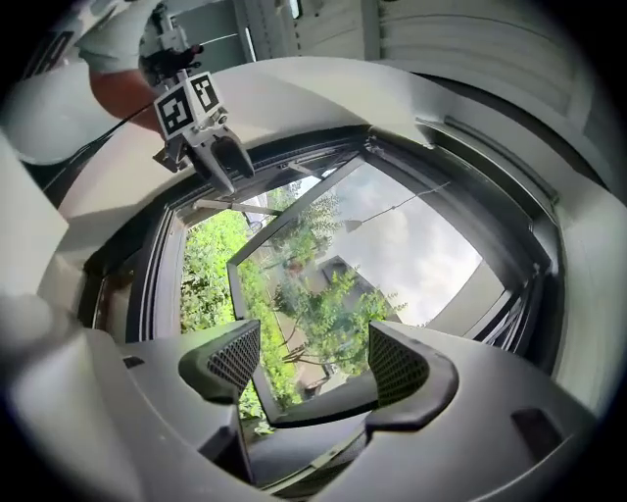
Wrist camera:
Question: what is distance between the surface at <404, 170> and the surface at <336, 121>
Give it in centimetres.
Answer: They're about 28.6 cm apart.

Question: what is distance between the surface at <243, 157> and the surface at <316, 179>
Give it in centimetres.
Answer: They're about 34.7 cm apart.

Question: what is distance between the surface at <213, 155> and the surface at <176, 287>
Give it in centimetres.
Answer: They're about 35.5 cm apart.

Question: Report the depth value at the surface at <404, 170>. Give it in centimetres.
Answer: The surface at <404, 170> sits about 41.9 cm away.

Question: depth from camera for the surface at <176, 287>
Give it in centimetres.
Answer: It's about 31.3 cm away.

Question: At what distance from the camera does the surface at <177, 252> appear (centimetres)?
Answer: Approximately 36.9 cm.

